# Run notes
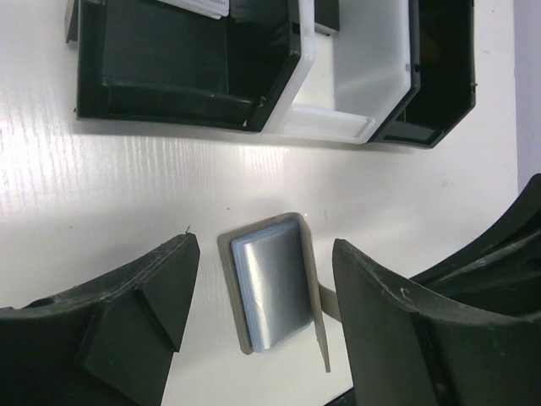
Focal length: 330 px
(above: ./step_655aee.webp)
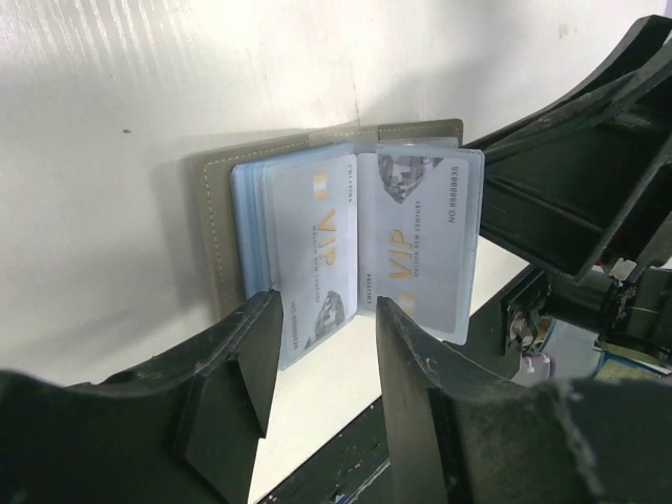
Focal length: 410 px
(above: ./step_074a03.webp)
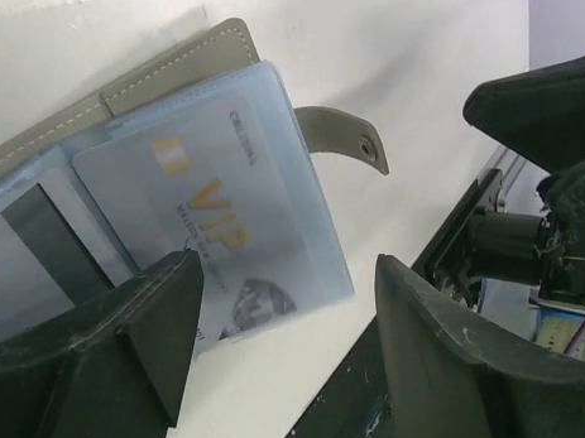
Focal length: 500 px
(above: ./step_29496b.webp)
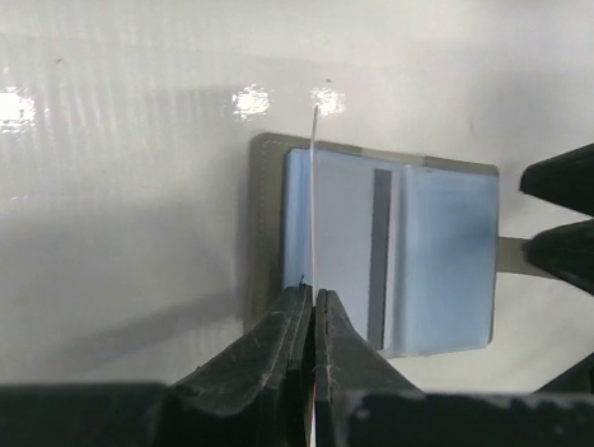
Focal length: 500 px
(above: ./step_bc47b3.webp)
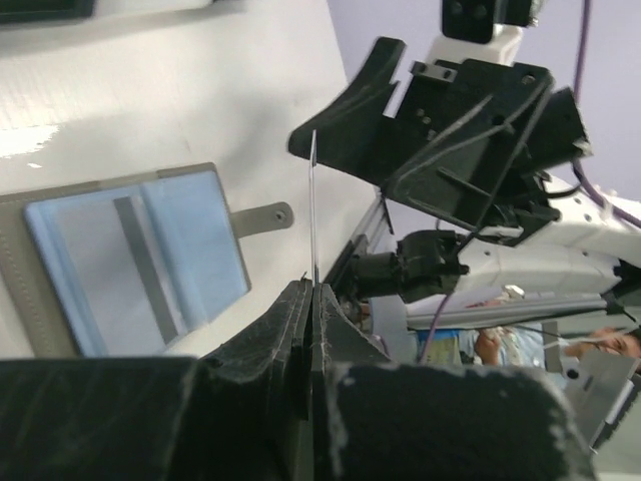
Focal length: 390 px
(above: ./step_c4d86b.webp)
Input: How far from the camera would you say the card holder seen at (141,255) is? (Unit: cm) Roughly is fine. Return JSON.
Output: {"value_cm": 22}
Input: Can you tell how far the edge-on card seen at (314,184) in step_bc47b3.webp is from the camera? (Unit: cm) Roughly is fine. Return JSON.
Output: {"value_cm": 21}
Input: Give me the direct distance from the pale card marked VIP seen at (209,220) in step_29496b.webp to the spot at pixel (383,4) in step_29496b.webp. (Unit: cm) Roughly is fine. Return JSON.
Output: {"value_cm": 20}
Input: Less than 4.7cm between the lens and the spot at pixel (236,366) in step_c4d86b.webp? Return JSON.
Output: {"value": false}
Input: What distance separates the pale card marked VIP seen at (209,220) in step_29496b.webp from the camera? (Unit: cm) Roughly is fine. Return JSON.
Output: {"value_cm": 16}
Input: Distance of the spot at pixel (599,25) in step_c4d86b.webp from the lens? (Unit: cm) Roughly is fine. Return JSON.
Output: {"value_cm": 61}
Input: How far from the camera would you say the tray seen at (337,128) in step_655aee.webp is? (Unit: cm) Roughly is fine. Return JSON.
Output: {"value_cm": 29}
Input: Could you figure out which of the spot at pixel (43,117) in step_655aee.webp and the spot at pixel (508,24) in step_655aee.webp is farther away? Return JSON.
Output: {"value": "spot at pixel (508,24) in step_655aee.webp"}
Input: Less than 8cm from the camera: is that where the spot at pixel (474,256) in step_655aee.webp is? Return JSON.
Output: {"value": false}
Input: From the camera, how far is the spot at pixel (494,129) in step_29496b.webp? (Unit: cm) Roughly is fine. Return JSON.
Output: {"value_cm": 17}
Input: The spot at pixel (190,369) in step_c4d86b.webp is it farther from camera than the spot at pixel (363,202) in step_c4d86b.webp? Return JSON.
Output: {"value": false}
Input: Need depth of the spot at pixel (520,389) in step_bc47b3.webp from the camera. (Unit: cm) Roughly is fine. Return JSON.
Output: {"value_cm": 33}
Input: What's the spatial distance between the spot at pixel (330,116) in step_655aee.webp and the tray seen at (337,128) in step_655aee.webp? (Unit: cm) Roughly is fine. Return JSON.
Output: {"value_cm": 2}
